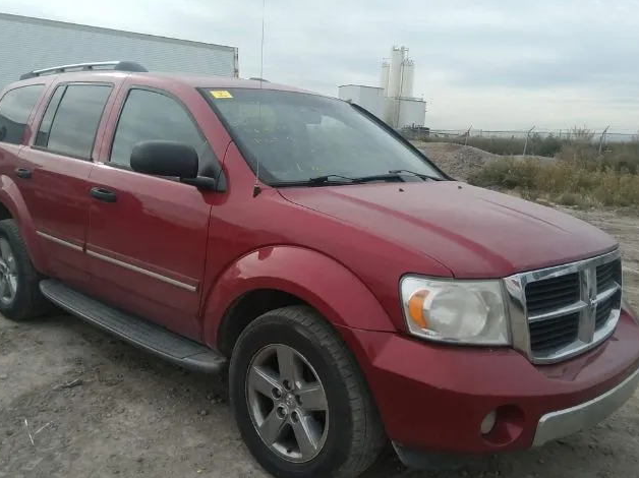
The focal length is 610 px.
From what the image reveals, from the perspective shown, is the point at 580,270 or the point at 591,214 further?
the point at 591,214

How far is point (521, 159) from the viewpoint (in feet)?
60.5

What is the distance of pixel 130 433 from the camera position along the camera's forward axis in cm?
302

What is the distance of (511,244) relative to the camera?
244 centimetres

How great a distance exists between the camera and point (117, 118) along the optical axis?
368 centimetres

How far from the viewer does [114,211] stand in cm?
343

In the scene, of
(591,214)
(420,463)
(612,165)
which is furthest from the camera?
(612,165)

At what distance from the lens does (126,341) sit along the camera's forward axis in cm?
327

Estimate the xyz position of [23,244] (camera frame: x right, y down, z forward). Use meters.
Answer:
(-2.10, 0.04, 4.30)

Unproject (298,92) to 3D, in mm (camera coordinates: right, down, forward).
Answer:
(-133, -926, 3914)

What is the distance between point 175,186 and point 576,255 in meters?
1.91

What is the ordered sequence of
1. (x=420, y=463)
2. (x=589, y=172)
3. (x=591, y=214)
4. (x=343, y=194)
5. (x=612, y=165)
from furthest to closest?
(x=612, y=165)
(x=589, y=172)
(x=591, y=214)
(x=343, y=194)
(x=420, y=463)

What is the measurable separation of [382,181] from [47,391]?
2.23 metres

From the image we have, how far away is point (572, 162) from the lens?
59.8 ft

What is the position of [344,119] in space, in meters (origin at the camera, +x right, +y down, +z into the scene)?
(0.15, -0.74, 3.84)

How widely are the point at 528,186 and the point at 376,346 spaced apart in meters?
15.4

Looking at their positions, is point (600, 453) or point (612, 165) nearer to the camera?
point (600, 453)

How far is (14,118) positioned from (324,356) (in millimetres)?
3602

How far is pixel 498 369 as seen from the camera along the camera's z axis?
217cm

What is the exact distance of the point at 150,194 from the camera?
3224 millimetres

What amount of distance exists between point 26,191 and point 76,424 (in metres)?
1.90

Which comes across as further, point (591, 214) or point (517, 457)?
point (591, 214)

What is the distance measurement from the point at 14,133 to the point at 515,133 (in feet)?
102
